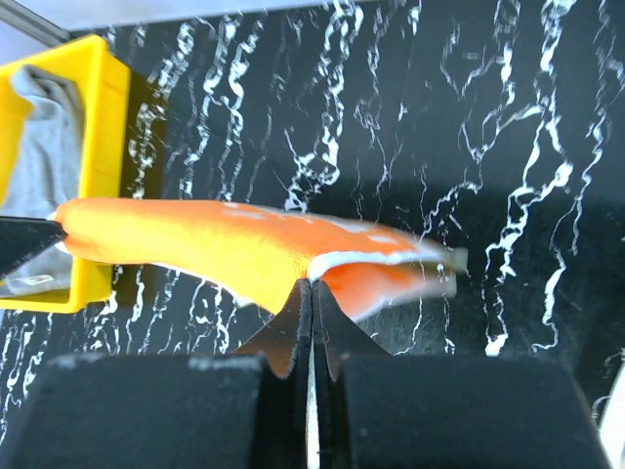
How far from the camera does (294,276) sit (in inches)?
6.03

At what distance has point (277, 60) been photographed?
46.4cm

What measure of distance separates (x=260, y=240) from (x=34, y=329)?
23.86 inches

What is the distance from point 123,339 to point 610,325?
542mm

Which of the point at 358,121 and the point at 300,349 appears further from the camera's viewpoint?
the point at 358,121

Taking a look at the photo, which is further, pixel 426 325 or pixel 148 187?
pixel 148 187

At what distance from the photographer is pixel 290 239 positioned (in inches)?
6.29

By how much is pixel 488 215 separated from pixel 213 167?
1.069 ft

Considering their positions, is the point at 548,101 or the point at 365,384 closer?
the point at 365,384

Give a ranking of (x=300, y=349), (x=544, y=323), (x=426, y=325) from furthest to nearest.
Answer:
(x=426, y=325)
(x=544, y=323)
(x=300, y=349)

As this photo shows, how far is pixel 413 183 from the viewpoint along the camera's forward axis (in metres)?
0.381

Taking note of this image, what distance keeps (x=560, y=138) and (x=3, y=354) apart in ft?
2.685

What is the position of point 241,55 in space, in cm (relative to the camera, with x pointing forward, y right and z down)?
(48.8, -9.6, -23.5)

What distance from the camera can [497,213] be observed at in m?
0.348

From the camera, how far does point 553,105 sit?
34.0 cm

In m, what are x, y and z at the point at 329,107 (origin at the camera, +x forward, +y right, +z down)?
(0.429, 0.015, -0.147)

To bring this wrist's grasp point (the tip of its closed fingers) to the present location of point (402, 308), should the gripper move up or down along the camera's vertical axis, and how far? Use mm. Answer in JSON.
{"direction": "down", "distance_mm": 48}

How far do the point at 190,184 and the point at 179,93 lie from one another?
5.31 inches

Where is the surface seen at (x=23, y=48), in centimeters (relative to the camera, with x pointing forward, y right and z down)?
(63.4, -49.0, -31.8)

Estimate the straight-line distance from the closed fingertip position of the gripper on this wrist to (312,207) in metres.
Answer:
0.279

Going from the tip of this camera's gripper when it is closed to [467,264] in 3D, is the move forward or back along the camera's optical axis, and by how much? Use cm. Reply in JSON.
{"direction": "forward", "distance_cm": 20.3}

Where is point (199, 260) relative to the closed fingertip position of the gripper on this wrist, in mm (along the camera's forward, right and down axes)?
(34, -54, -9)

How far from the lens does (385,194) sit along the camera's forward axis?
1.284 ft

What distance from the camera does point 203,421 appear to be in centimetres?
3.1

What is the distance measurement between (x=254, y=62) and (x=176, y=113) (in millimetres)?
132

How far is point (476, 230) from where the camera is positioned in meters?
0.353

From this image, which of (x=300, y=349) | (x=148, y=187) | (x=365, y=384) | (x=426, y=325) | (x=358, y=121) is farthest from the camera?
(x=148, y=187)
